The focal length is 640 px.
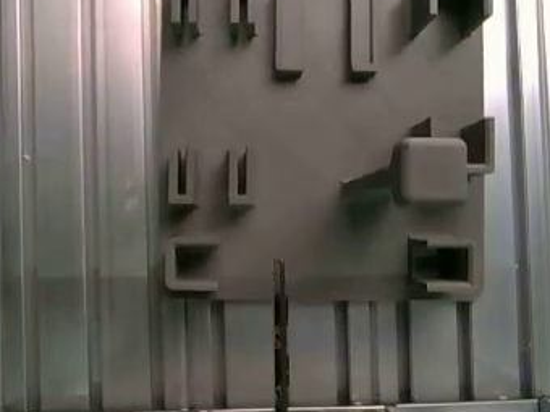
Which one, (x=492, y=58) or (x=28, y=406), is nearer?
(x=28, y=406)

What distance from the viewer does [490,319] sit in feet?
1.381

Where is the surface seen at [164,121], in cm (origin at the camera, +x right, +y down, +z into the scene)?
(-7.1, -5.3, 40.6)

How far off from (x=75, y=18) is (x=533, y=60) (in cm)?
30.1

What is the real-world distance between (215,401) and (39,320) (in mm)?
124

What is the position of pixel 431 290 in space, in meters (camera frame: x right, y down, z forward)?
(0.090, 0.049, 0.375)

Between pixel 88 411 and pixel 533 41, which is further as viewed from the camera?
pixel 533 41

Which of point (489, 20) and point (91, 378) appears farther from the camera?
point (489, 20)

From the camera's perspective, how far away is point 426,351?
0.417 meters

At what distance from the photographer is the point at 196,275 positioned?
386 mm

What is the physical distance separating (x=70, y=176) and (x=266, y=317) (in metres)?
0.155

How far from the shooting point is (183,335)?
1.335 ft

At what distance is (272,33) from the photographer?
16.18 inches

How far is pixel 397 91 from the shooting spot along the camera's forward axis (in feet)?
1.359

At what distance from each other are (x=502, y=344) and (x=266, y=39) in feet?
0.817

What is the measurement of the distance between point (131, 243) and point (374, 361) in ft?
0.570

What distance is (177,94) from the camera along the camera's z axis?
1.338ft

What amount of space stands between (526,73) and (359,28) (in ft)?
0.386

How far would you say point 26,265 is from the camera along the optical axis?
0.401 meters

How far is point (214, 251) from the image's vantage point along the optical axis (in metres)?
0.392

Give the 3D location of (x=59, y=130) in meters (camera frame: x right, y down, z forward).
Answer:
(-0.139, -0.049, 0.407)
